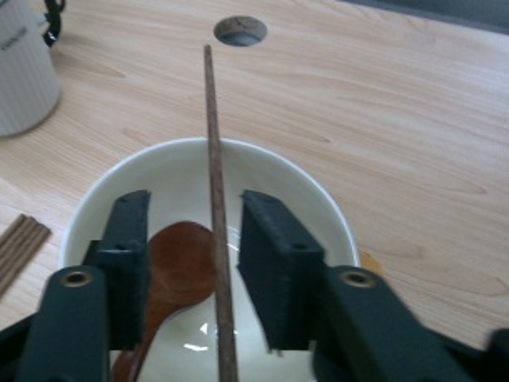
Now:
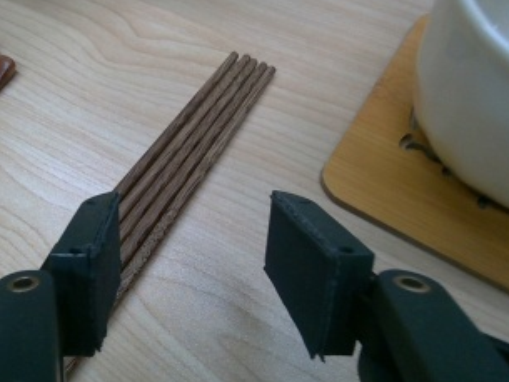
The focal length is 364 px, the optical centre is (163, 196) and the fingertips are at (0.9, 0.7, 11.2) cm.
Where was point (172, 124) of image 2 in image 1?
out of view
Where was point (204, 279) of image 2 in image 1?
out of view
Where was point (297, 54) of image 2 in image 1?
[75, 211]
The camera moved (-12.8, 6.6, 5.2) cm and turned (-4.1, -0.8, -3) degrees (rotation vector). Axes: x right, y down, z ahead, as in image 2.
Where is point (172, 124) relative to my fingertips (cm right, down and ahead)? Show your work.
Same point in image 1: out of view, so can't triangulate
Depth ≈ 17.1 cm
Right of the camera = (x - centre x) · depth / focal length = (172 - 163) · 17.1 / 364 = 0.4 cm
Down from the camera = (y - centre y) · depth / focal length = (124 - 196) · 17.1 / 364 = -3.4 cm
From the fingertips = (right, down, depth) - fingertips = (0.4, -3.4, 17.1) - (0.9, 0.7, 11.2) = (-0.5, -4.1, 5.9) cm
Between the fingers? no
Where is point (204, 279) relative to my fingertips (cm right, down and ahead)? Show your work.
Same point in image 1: out of view, so can't triangulate
Depth ≈ 14.0 cm
Right of the camera = (x - centre x) · depth / focal length = (204 - 163) · 14.0 / 364 = 1.6 cm
Down from the camera = (y - centre y) · depth / focal length = (279 - 196) · 14.0 / 364 = 3.2 cm
From the fingertips = (right, down, depth) - fingertips = (1.6, 3.2, 14.0) - (0.9, 0.7, 11.2) = (0.7, 2.5, 2.8) cm
Between the fingers? no
